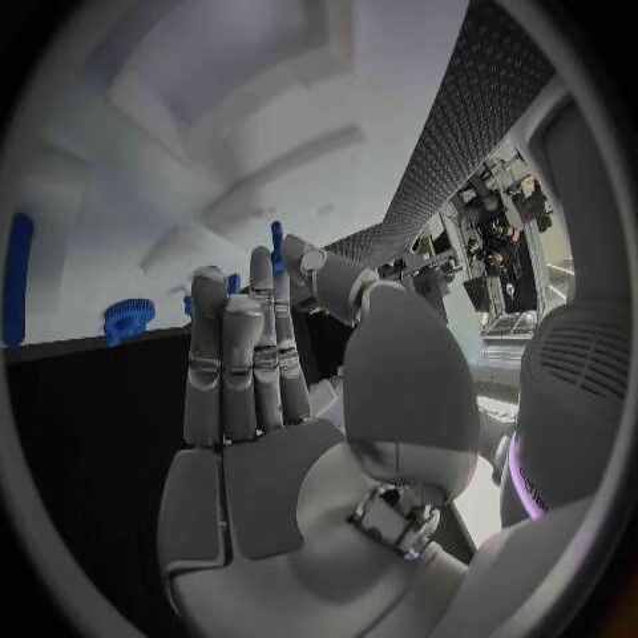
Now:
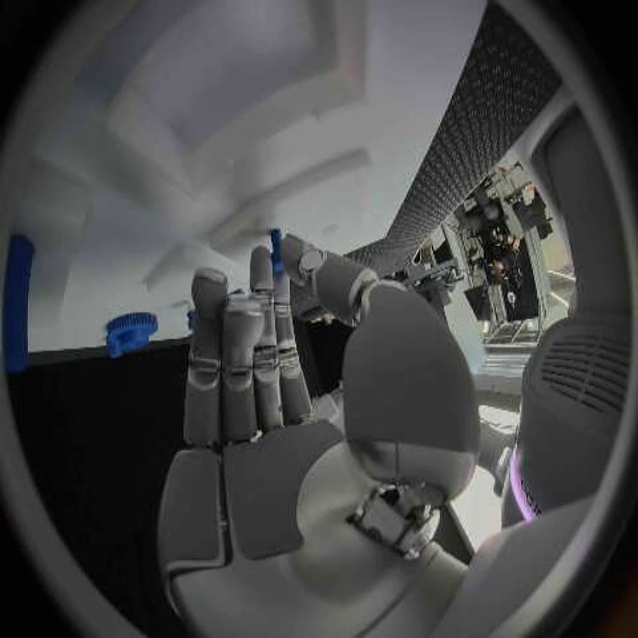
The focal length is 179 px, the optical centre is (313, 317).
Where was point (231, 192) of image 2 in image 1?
[227, 169]
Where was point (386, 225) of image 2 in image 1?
[382, 209]
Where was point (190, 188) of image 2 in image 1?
[187, 165]
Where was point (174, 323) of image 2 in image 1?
[172, 310]
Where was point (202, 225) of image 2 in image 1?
[198, 204]
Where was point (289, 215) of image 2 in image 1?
[284, 195]
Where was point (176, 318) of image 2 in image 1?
[173, 304]
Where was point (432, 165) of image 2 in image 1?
[427, 147]
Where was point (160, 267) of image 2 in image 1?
[156, 250]
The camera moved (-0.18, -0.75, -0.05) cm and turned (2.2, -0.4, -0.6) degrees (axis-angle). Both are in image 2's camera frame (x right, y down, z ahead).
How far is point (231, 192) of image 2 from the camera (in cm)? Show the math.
In image 1: (227, 169)
Lens distortion: too large to triangulate
Depth ≈ 7.7 cm
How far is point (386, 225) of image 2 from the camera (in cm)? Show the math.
In image 1: (382, 209)
Lens distortion: too large to triangulate
Depth ≈ 19.2 cm
